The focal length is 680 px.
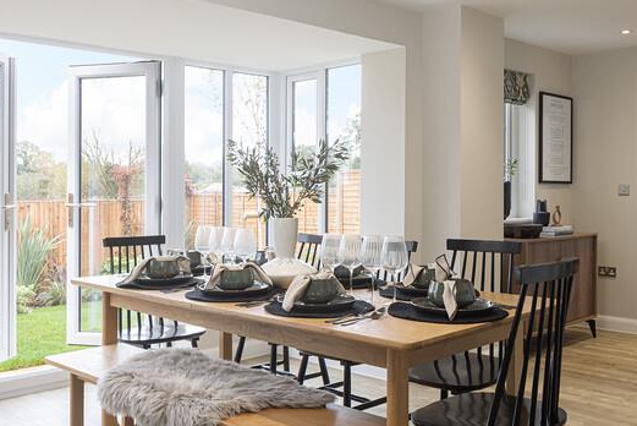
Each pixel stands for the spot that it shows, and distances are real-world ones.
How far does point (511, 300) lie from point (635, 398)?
6.29 ft

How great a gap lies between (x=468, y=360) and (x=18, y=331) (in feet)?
17.6

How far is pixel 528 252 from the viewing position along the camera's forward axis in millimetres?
5186

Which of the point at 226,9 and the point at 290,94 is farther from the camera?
the point at 290,94

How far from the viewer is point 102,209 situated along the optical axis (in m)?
4.97

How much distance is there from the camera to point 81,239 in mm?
4900

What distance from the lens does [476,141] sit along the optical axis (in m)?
4.75

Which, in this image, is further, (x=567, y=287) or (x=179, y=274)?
(x=179, y=274)

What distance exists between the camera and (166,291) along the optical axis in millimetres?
2928

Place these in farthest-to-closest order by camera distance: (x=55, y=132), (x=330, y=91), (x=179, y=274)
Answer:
(x=55, y=132), (x=330, y=91), (x=179, y=274)

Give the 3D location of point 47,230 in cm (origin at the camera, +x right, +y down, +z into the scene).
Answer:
(-281, 18, 708)

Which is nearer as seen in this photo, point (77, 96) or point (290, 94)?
point (77, 96)

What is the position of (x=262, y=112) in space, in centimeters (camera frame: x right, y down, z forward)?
(-48, -87, 583)

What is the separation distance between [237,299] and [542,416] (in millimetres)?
1195

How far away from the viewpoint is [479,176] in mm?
4788

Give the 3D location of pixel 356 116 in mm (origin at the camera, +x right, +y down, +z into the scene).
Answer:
(297, -750, 5282)

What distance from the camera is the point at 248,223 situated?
19.0ft

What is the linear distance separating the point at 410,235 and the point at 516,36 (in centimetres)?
209

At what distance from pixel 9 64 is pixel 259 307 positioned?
3009 mm

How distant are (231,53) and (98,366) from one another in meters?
2.72

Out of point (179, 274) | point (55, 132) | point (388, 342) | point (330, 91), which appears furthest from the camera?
point (55, 132)

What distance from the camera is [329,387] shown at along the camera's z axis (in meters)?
3.60

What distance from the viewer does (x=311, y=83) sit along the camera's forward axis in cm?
567
